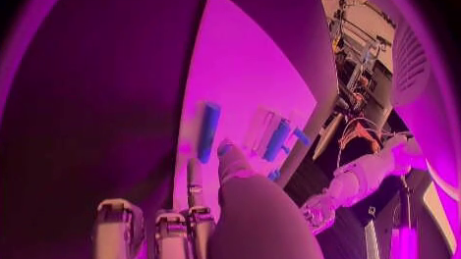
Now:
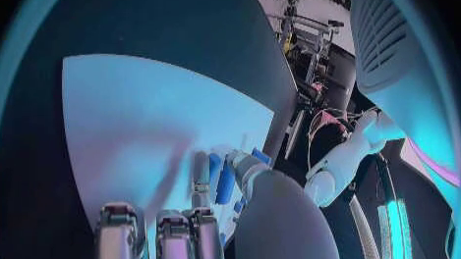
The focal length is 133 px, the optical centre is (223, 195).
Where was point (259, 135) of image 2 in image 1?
[302, 116]
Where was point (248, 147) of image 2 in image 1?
[293, 122]
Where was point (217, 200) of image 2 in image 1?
[266, 155]
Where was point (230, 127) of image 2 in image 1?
[285, 96]
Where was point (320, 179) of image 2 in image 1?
[347, 179]
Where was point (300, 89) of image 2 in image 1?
[341, 93]
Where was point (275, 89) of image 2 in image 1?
[321, 82]
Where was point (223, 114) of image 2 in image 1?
[284, 83]
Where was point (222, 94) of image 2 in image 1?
[286, 67]
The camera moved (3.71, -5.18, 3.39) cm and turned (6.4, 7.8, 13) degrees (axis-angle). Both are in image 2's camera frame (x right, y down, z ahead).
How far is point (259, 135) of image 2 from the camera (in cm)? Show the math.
Same point in image 1: (302, 116)
Lens distortion: too large to triangulate
Depth by eye ≈ 28.9 cm
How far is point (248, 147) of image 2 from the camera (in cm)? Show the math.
Same point in image 1: (293, 122)
Lens distortion: too large to triangulate
Depth by eye ≈ 25.9 cm
